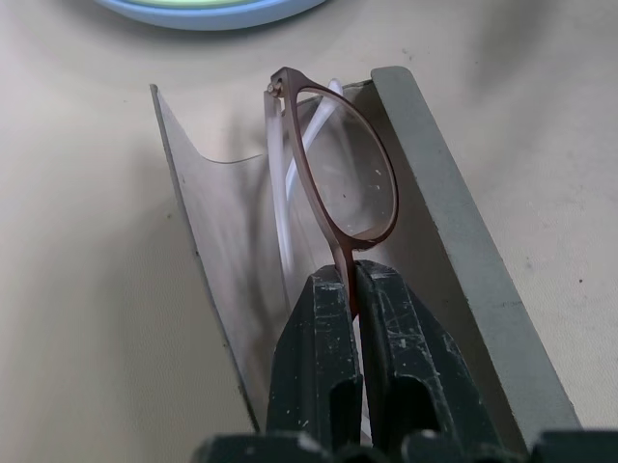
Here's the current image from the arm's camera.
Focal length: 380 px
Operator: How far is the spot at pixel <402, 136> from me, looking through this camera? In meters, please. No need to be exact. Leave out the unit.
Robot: 0.13
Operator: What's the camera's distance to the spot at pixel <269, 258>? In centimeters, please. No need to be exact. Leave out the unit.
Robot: 14
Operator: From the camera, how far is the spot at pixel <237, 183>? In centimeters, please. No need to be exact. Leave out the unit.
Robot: 15
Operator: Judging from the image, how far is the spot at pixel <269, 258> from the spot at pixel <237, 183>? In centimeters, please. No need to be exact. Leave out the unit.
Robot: 4
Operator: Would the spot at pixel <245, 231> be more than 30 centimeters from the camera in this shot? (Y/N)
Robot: N
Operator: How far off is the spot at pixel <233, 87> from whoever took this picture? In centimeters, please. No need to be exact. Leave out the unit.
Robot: 18
